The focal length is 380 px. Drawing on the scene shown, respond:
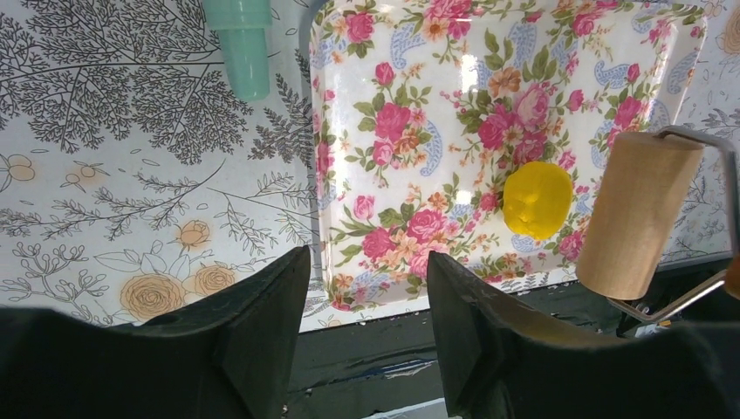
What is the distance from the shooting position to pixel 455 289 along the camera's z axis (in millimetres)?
101

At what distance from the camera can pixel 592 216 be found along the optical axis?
0.226 meters

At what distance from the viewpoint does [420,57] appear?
0.776ft

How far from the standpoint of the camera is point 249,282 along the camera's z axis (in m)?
0.104

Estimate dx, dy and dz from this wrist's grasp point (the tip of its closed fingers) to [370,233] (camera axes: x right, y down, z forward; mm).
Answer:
(1, -4, 132)

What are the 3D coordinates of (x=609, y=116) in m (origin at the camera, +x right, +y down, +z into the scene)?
(0.191, -0.078, 0.299)

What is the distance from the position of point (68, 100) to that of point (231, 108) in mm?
81

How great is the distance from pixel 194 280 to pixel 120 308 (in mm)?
51

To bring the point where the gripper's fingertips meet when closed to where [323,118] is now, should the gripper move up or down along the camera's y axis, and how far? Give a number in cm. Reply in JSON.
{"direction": "up", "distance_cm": 7.9}

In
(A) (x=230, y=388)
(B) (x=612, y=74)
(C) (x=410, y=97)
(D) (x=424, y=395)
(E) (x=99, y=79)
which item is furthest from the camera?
(D) (x=424, y=395)

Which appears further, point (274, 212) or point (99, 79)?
point (274, 212)

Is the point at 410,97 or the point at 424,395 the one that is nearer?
the point at 410,97

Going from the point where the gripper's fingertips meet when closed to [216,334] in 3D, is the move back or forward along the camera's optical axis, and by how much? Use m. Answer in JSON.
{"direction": "back", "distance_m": 0.081}

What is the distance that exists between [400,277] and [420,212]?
0.192 feet

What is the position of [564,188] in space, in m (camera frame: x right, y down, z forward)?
(0.135, -0.017, 0.263)

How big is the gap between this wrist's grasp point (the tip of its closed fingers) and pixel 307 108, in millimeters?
124

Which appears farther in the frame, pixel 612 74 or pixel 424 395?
pixel 424 395

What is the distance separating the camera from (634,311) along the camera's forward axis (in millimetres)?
347

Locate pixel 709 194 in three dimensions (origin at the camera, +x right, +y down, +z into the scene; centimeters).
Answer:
(35.0, -2.0, 38.5)

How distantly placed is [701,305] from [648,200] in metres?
0.324

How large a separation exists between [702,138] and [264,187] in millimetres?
243

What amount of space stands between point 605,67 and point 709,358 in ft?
1.023

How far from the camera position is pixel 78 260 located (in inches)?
9.08

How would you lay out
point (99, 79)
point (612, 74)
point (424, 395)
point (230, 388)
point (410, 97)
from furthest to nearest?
point (424, 395), point (612, 74), point (410, 97), point (99, 79), point (230, 388)

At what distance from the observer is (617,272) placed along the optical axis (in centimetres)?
21.7

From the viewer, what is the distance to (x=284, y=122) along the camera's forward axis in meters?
0.232

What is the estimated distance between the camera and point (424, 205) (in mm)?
285
